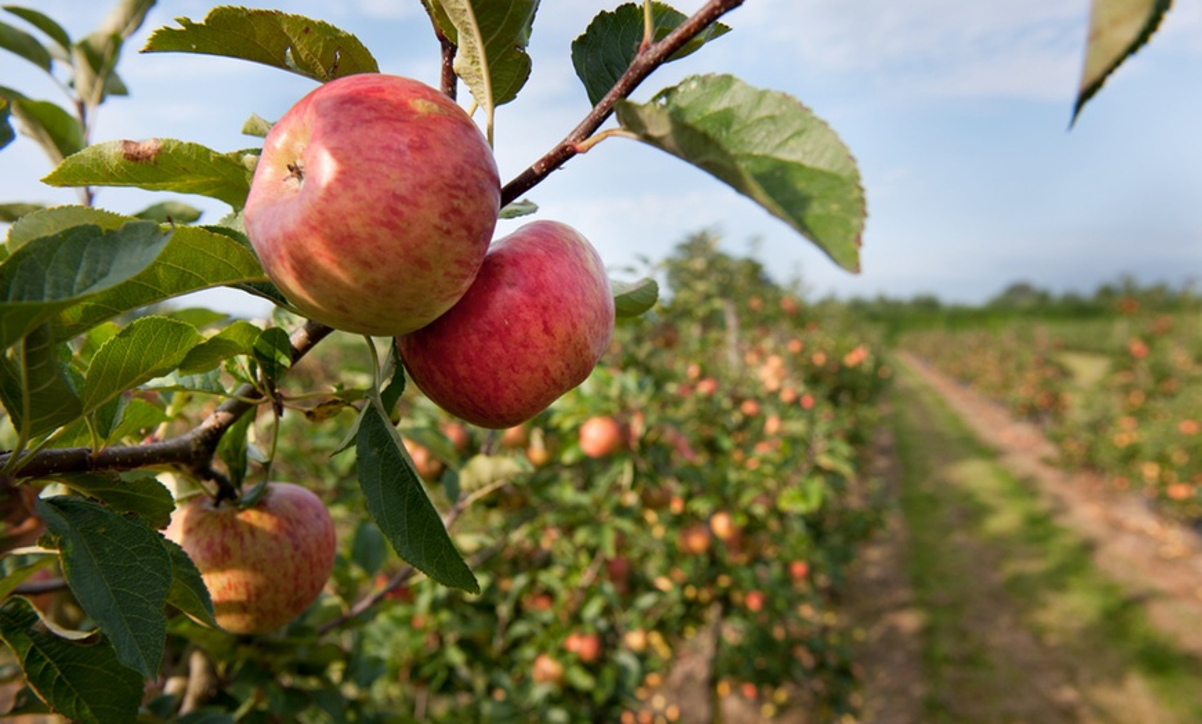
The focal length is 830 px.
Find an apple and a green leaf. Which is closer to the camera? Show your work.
Apple: pixel (373, 203), depth ≈ 24.2 cm
Green leaf: pixel (760, 154), depth ≈ 21.6 cm
Comparison: 21.6 < 24.2
Closer: green leaf
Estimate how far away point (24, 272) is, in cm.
22.1
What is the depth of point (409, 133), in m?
0.25
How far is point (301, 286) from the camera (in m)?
0.25
